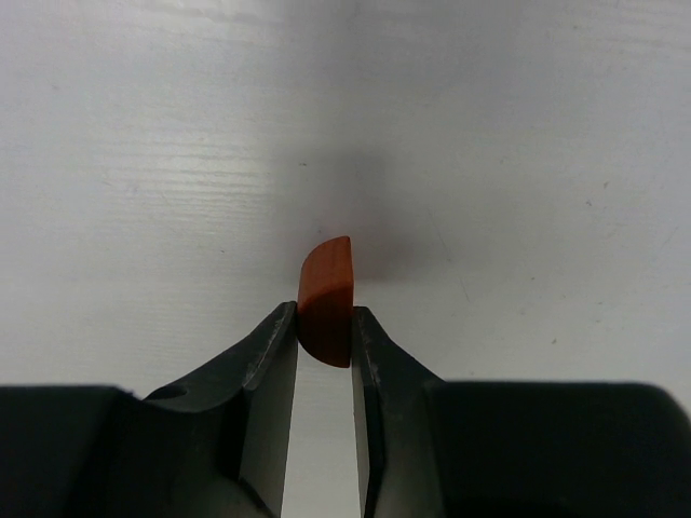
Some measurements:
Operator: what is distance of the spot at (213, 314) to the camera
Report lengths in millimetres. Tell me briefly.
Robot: 173 mm, roughly.
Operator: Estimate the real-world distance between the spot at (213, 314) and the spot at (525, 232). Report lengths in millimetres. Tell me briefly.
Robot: ~128 mm
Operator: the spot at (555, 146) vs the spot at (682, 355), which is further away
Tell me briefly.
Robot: I think the spot at (682, 355).
